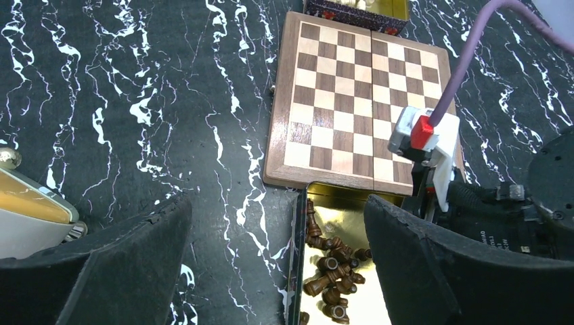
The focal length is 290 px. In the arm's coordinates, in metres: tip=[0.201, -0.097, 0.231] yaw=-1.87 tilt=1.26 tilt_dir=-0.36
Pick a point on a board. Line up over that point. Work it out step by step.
Board: at (355, 72)
Going straight down, the gripper lands at: (243, 246)
Offset right in the image ~ 0.155 m
Offset up in the image ~ 0.259 m
Image right, in the arm's axes = (cos(yaw), sin(yaw)) = (cos(-1.87), sin(-1.87)) = (-0.295, -0.956)
Image up, in the arm's axes = (-sin(yaw), cos(yaw)) = (0.956, -0.295)
Move = offset right * image right + offset up * image up = 0.155 * (-0.295, -0.956) + 0.259 * (0.956, -0.295) = (0.202, -0.225) m
New position = tip + move = (0.201, -0.097) + (0.202, -0.225) = (0.403, -0.322) m
Length of the move = sqrt(0.202**2 + (-0.225)**2) = 0.302 m
Lined up before the move (within 0.02 m)? 0.302 >= 0.02, so no
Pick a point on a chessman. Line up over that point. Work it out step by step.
Chessman: at (340, 279)
Going straight down, the gripper lands at: (243, 246)
Offset right in the image ~ 0.108 m
Offset up in the image ~ -0.036 m
Image right, in the arm's axes = (cos(yaw), sin(yaw)) = (cos(-1.87), sin(-1.87)) = (-0.295, -0.956)
Image up, in the arm's axes = (-sin(yaw), cos(yaw)) = (0.956, -0.295)
Move = offset right * image right + offset up * image up = 0.108 * (-0.295, -0.956) + (-0.036) * (0.956, -0.295) = (-0.066, -0.093) m
New position = tip + move = (0.201, -0.097) + (-0.066, -0.093) = (0.135, -0.190) m
Length of the move = sqrt((-0.066)**2 + (-0.093)**2) = 0.114 m
Lined up before the move (within 0.02 m)? 0.114 >= 0.02, so no
